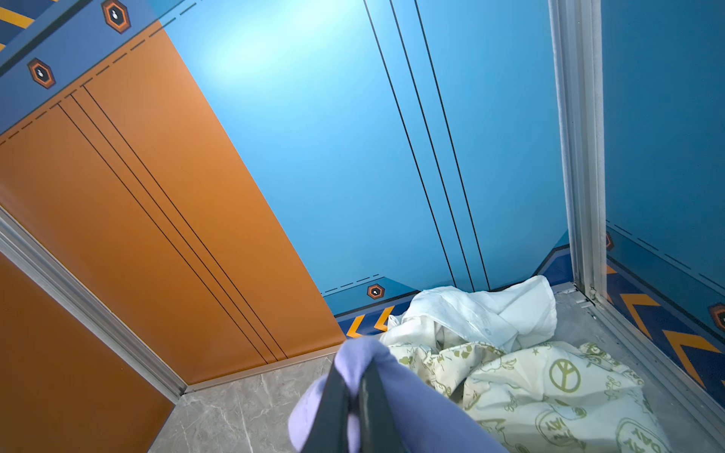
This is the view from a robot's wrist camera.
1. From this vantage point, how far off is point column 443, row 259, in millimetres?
Approximately 590 millimetres.
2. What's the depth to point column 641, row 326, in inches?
About 18.6 inches from the camera.
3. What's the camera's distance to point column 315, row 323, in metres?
0.703 metres or so.
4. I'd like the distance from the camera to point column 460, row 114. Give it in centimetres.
Maybe 45.5 centimetres.
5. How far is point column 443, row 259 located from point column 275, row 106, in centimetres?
Around 46.9 centimetres, point to point.
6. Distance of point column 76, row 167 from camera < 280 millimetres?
No.
